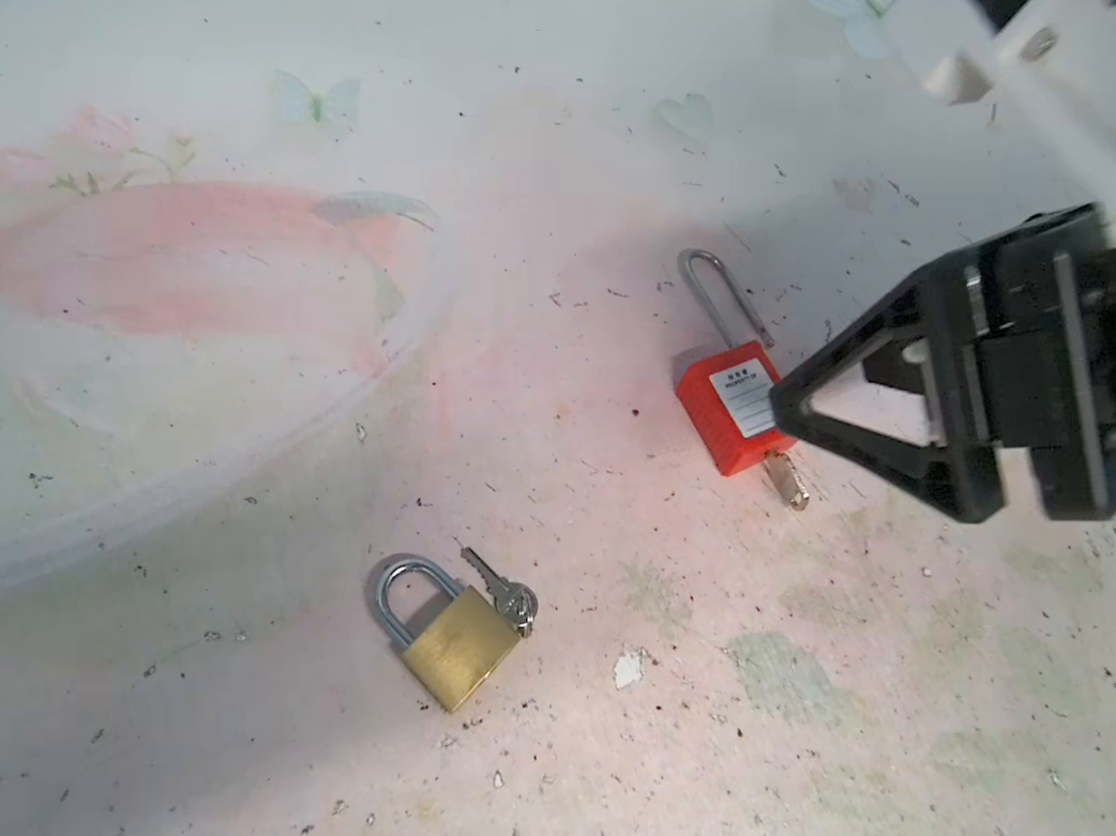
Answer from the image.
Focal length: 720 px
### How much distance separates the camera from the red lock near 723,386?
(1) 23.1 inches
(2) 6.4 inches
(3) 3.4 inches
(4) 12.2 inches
4

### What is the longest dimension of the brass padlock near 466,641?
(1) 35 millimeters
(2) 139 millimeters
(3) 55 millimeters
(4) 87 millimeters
3

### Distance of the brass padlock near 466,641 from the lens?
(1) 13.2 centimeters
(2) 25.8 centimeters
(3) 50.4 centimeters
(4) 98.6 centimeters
2

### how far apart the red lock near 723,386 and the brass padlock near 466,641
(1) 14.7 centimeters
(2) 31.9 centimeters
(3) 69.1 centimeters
1

